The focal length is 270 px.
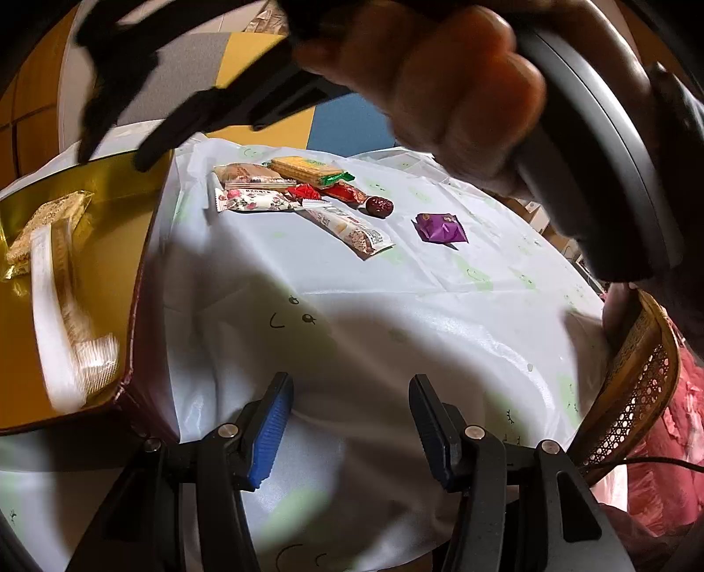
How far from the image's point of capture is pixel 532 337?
0.764 ft

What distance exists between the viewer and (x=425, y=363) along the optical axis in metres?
0.166

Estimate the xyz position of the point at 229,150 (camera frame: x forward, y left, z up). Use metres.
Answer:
(0.327, 0.178, 0.233)

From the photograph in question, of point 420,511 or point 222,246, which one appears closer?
point 420,511

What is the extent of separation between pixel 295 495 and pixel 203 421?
0.175 ft

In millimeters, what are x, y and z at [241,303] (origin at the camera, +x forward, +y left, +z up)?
(149, 62, 2)

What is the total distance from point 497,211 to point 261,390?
0.705 m

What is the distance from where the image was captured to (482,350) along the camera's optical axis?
19.2 centimetres

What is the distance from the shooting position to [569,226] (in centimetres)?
4.4

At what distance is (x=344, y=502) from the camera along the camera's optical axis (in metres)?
0.095

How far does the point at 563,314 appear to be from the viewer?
30.8 cm

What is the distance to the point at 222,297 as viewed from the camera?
15.2 cm

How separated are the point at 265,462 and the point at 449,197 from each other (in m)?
0.572

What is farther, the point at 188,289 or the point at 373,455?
the point at 188,289

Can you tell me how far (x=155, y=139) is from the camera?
0.277ft

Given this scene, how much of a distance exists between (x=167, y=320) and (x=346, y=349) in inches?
4.19

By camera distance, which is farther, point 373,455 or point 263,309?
point 263,309

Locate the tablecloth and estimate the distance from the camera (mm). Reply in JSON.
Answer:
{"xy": [396, 329], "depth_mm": 180}
